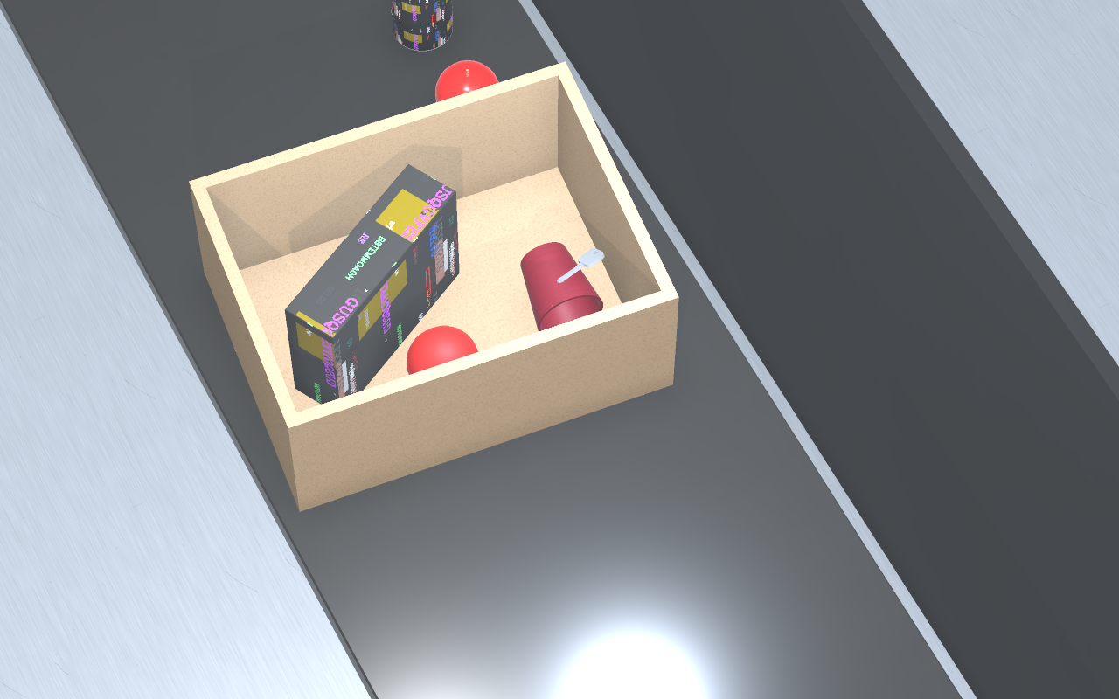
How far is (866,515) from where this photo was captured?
398.3 cm

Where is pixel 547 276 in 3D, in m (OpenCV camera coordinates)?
(-0.012, -0.074, 3.345)

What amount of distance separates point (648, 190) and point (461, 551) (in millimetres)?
1081

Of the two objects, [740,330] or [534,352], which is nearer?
[534,352]

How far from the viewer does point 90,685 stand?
388.9 cm

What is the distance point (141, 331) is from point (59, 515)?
27.2 centimetres

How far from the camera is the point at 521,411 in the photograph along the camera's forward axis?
3286 mm

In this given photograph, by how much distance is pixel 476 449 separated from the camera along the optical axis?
3.317 metres

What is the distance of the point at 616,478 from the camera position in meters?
3.305

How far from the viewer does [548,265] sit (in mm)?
3353

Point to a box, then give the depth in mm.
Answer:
(374, 287), 3232 mm

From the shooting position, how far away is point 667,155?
13.538 ft

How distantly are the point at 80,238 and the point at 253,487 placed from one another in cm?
42.7

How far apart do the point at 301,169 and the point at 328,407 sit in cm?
28.8

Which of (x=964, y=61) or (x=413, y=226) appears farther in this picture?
(x=964, y=61)

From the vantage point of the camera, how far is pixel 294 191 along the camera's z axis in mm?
3341

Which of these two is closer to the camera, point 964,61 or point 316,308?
point 316,308

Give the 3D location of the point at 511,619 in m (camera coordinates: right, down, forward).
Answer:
(-0.046, 0.263, 3.225)
